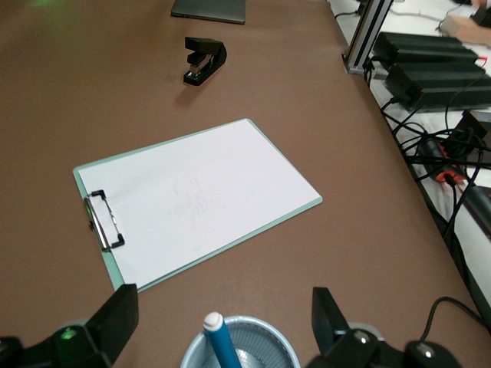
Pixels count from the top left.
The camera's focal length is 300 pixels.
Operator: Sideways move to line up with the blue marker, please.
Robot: Left 0.007 meters.
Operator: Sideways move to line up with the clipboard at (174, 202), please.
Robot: Left 0.089 meters.
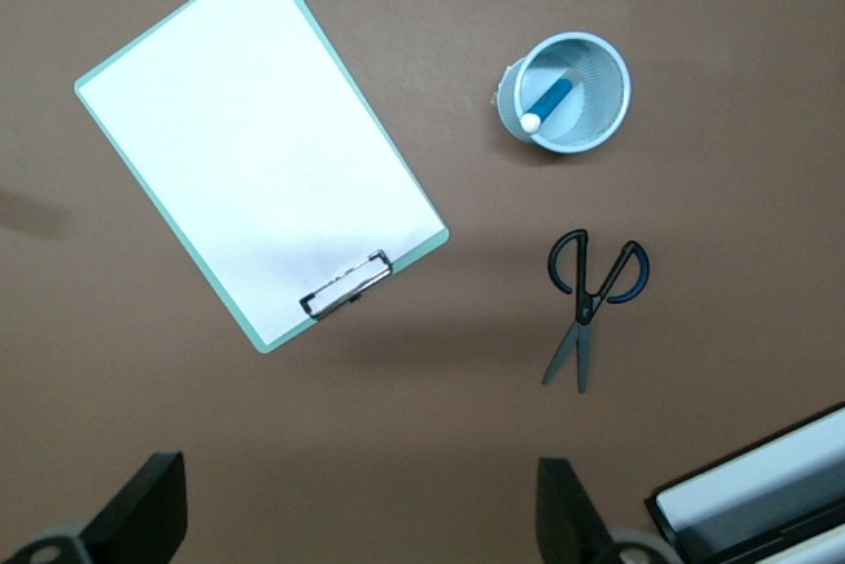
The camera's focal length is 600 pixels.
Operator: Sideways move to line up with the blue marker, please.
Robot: Right 0.107 meters.
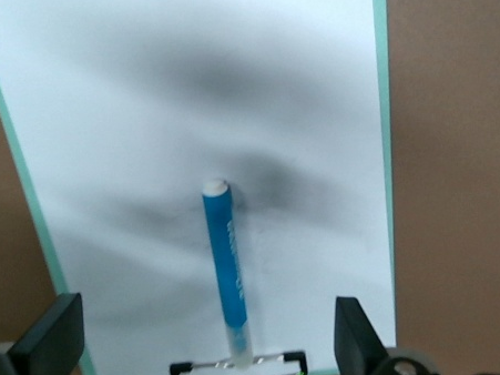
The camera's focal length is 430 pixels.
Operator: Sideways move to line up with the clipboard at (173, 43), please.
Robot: Left 0.025 meters.
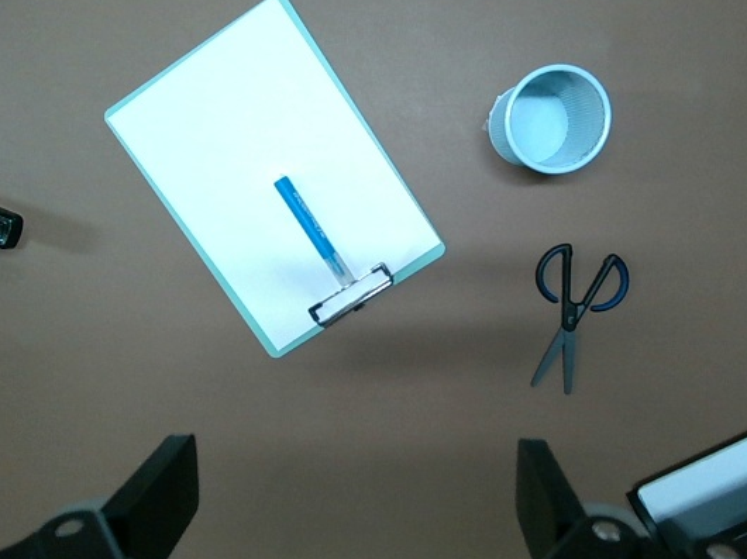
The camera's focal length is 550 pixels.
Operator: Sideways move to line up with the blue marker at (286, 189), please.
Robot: Left 0.097 meters.
